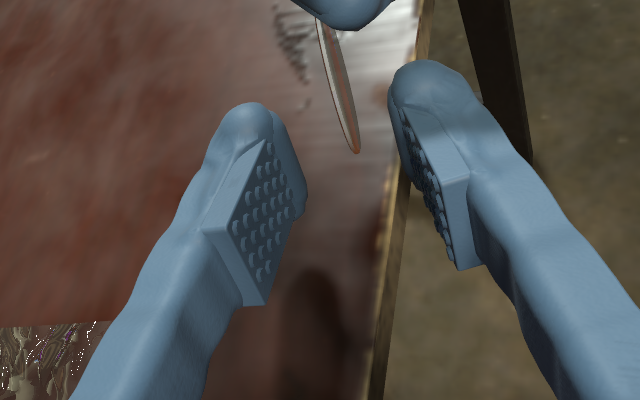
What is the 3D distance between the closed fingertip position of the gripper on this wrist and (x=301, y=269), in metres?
0.04

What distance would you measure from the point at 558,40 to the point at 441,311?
0.51m

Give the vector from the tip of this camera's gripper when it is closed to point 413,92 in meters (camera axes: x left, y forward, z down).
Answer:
(-0.013, -0.019, -0.007)

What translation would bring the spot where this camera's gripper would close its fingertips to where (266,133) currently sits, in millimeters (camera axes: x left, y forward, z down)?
(17, -11, 0)

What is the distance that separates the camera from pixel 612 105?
893 mm

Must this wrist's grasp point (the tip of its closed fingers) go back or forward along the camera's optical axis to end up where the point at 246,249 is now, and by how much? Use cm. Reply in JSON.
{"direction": "back", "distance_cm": 2.7}

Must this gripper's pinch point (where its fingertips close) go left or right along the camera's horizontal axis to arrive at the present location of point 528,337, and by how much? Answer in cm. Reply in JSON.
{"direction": "right", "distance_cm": 2.4}

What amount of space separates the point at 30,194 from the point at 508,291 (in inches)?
7.07

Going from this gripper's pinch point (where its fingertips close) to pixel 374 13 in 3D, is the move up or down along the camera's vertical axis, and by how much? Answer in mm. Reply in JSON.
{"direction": "up", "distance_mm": 25}

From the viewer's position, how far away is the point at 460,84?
0.12 meters

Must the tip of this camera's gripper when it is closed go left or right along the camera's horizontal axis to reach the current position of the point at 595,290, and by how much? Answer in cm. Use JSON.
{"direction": "right", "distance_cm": 2.8}

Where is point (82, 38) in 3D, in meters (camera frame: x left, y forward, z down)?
(0.100, 0.244, -0.068)

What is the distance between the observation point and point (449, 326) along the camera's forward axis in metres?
0.83

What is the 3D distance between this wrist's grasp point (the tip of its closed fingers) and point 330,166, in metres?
0.03

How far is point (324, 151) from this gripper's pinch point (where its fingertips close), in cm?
3.2

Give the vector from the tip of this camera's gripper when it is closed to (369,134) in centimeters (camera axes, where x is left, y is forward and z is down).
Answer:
(-0.8, 2.8, -0.4)

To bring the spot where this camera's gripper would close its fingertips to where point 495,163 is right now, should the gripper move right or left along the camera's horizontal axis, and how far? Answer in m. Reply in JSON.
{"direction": "right", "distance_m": 0.024}

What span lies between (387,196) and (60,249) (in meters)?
0.11

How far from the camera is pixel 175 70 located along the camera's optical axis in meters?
0.21

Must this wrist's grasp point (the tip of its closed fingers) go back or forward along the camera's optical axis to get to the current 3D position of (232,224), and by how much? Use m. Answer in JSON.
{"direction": "back", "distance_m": 0.030}
